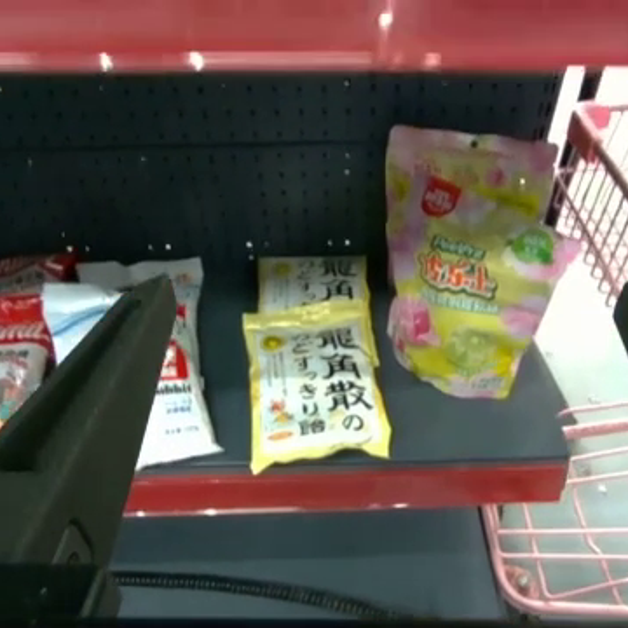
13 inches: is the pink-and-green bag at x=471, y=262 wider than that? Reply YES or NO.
NO
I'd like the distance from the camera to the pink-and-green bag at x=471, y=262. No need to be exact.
20 inches
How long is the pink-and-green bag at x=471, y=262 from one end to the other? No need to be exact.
10 inches
